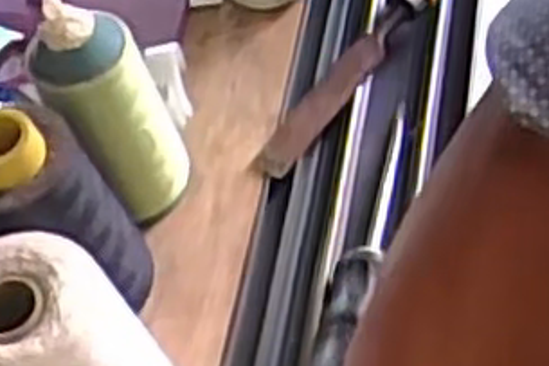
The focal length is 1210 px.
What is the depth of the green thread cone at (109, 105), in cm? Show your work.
Opposite edges: (40, 41), (139, 223)
Actual span ≈ 8.4 cm
Span in the image = √((139 − 40)² + (223 − 41)²) = 207 px
Distance = focal length × actual span ÷ span in the image = 1210 × 8.4 ÷ 207 = 49.1 cm
